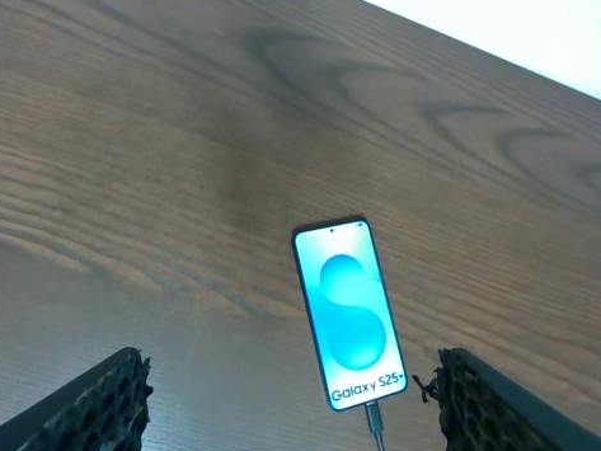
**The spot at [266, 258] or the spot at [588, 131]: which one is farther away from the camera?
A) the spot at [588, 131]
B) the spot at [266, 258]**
A

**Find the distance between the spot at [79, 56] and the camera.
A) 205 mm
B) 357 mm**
B

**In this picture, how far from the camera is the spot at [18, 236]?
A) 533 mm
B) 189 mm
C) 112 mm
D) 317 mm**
D

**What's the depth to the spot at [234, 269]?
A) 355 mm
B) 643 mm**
A

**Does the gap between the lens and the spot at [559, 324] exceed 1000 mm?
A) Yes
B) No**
B

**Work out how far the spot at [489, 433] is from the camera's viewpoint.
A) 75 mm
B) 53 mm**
A

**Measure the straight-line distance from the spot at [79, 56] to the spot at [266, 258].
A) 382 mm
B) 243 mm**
B

